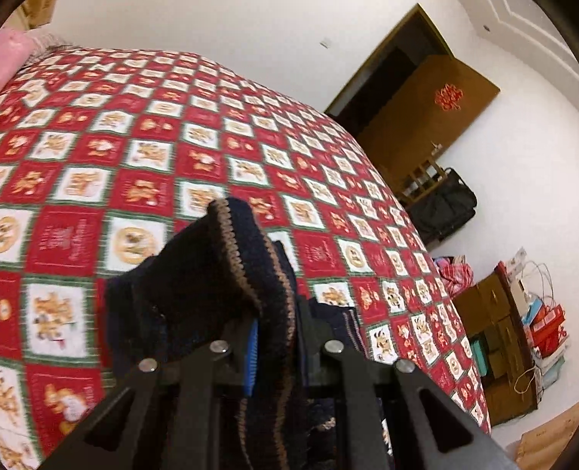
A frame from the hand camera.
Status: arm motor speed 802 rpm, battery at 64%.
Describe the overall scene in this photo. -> A black gripper is in front of a bed with a red and white patterned cover, with dark cloth edged in tan stripes at its jaws. Behind the bed are white walls, a brown door and wooden furniture with assorted items on it.
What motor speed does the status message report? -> 802 rpm
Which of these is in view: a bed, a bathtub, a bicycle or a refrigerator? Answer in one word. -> Bed
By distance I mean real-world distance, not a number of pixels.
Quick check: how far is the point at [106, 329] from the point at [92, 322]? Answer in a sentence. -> The distance of the point at [106, 329] from the point at [92, 322] is about 17 mm.
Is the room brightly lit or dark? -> The room is brightly lit.
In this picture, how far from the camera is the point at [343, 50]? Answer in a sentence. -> The point at [343, 50] has a depth from the camera of 1538 mm.
